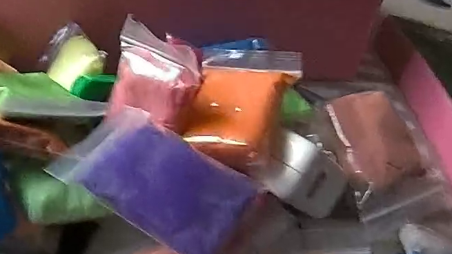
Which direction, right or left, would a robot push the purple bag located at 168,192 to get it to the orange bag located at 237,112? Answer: right
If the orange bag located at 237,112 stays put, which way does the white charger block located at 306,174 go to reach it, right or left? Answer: left
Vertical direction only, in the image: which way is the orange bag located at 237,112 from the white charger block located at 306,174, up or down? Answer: up
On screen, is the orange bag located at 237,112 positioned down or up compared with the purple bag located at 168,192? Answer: up
